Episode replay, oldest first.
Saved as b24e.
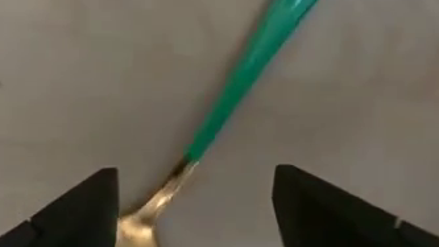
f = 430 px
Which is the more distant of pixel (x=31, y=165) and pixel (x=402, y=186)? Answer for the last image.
I think pixel (x=402, y=186).
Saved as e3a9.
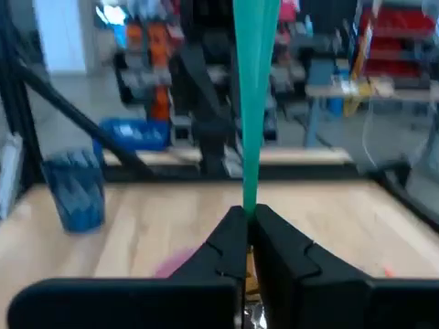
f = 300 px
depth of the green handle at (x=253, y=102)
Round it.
About 9 cm from the camera.
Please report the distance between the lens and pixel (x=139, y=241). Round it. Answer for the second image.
Maybe 45 cm.
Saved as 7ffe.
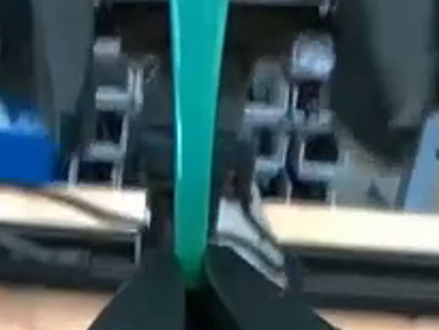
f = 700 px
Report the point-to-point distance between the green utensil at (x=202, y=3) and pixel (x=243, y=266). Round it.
Roughly 4 cm.
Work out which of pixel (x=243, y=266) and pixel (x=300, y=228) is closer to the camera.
Pixel (x=243, y=266) is in front.
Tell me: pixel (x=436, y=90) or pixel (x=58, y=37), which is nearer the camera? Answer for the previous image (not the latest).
Pixel (x=436, y=90) is closer.
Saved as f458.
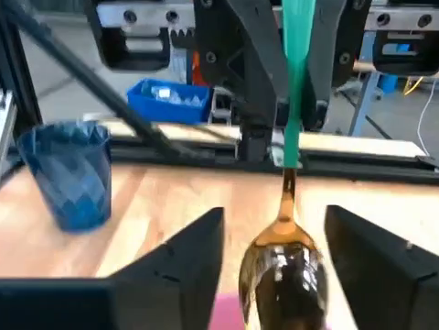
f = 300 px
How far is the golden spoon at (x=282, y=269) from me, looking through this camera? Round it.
About 9 cm.
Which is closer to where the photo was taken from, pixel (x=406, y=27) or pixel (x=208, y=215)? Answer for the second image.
Pixel (x=208, y=215) is in front.
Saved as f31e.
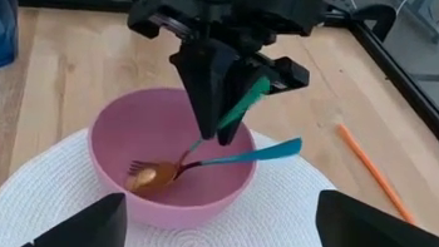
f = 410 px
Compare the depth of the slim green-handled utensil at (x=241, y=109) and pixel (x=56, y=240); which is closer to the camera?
The nearer one is pixel (x=56, y=240).
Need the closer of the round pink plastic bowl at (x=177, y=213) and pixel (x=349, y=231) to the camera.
Pixel (x=349, y=231) is the nearer one.
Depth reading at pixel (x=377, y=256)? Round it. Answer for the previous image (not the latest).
It's 7 cm away.
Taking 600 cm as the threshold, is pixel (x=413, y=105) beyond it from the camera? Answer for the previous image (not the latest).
no
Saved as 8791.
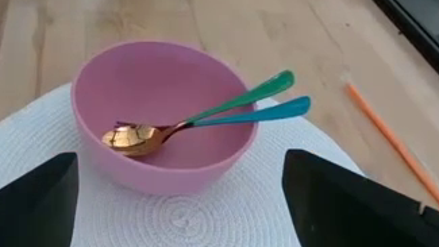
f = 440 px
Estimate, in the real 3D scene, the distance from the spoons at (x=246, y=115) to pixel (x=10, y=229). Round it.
My estimate is 30 cm.
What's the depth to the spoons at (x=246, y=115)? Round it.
The depth is 36 cm.
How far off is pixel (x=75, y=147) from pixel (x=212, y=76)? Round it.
About 14 cm.
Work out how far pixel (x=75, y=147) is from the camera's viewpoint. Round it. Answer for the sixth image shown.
I'd estimate 38 cm.
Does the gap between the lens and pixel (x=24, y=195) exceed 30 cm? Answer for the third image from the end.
yes
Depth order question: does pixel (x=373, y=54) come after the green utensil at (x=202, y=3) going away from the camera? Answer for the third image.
yes
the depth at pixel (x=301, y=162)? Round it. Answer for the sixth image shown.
Pixel (x=301, y=162) sits about 10 cm away.
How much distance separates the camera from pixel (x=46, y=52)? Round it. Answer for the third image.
I'd estimate 12 cm.
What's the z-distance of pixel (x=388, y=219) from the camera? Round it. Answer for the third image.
Approximately 68 cm.
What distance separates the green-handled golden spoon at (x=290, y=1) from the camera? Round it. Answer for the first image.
About 11 cm.
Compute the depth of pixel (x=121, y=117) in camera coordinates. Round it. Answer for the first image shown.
Looks like 11 cm.
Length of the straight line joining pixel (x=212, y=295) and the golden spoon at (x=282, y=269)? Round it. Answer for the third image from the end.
That's roughly 2 cm.
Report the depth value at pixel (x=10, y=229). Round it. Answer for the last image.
Roughly 6 cm from the viewpoint.
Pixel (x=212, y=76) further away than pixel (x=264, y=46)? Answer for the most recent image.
no
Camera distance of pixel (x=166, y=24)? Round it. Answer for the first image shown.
Roughly 11 cm.
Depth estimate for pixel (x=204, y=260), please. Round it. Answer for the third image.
It's about 10 cm away.
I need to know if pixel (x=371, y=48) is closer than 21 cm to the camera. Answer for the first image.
yes
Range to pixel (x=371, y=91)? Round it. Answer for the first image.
About 12 cm from the camera.
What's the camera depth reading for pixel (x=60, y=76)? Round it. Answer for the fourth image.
Maybe 357 cm.
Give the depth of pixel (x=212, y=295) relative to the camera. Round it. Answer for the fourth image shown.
Its depth is about 8 cm.
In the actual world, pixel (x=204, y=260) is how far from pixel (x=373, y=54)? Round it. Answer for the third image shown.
About 5 cm, straight-line.
